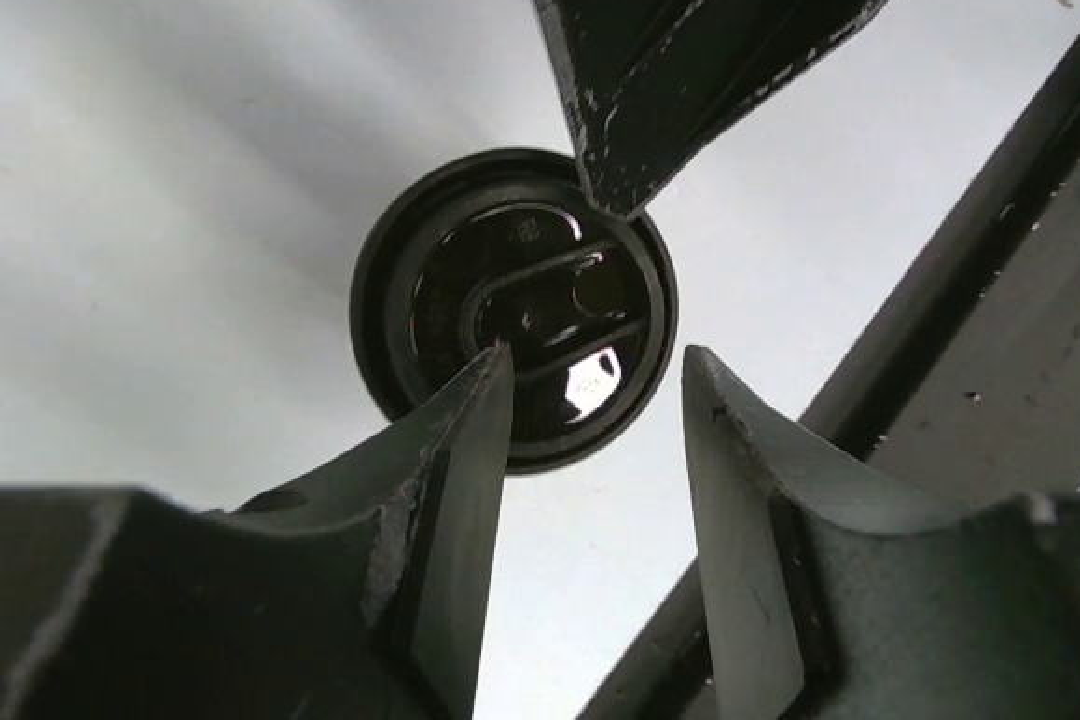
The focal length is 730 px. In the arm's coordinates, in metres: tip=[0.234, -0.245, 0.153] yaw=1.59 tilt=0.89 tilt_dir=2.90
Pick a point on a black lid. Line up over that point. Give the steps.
Black lid: at (491, 252)
Where the gripper would land: (548, 342)
Error right in the picture ≈ -0.015 m
Error up in the picture ≈ 0.023 m
Picture right, in the arm's axes = (cos(yaw), sin(yaw)) = (cos(1.59), sin(1.59)) = (-0.019, 1.000)
Picture up, in the arm's axes = (-sin(yaw), cos(yaw)) = (-1.000, -0.019)
Move = error right × picture right + error up × picture up = -0.015 × (-0.019, 1.000) + 0.023 × (-1.000, -0.019) = (-0.023, -0.015) m
New position = tip + move = (0.234, -0.245) + (-0.023, -0.015) = (0.211, -0.260) m
Length of the move = √((-0.023)² + (-0.015)²) = 0.027 m
Already lined up (within 0.02 m)? 0.027 ≥ 0.02, so no
